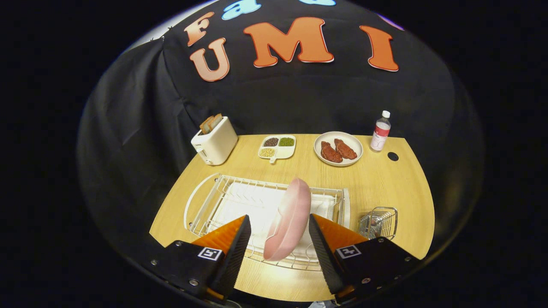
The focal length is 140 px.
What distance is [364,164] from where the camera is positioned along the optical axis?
432 millimetres

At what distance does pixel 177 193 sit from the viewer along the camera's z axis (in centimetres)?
49.5

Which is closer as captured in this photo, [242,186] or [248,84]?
[242,186]

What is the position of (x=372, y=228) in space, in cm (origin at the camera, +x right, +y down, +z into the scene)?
(23.5, 19.6, 24.8)

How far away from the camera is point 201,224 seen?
35.9 centimetres

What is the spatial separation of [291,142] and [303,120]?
14.9cm

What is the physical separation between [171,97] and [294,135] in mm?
851

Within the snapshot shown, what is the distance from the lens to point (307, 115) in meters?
0.604

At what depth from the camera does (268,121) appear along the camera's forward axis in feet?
2.274

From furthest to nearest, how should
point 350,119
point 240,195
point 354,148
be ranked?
point 350,119, point 354,148, point 240,195

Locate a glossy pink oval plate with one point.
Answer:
[289,220]

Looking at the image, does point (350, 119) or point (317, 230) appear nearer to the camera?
point (317, 230)

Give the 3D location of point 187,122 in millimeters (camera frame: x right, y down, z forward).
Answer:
(-613, -289, 781)

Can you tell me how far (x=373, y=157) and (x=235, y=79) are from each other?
28.19 inches

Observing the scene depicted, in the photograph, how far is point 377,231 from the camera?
9.30 inches

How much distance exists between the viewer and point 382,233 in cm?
22.4

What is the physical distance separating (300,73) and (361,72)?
0.822ft

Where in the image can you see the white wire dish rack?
[239,201]

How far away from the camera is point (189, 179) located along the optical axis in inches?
21.62
